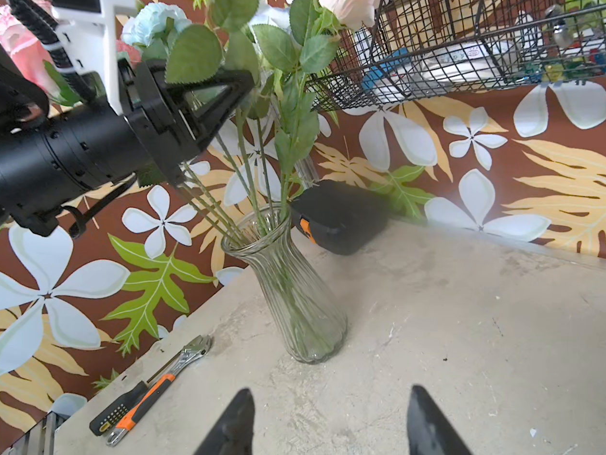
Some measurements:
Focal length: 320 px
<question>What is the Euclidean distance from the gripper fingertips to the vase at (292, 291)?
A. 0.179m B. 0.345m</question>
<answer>B. 0.345m</answer>
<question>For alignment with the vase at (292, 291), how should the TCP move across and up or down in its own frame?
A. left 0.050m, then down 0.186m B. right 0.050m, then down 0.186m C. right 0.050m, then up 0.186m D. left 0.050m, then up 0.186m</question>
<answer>A. left 0.050m, then down 0.186m</answer>
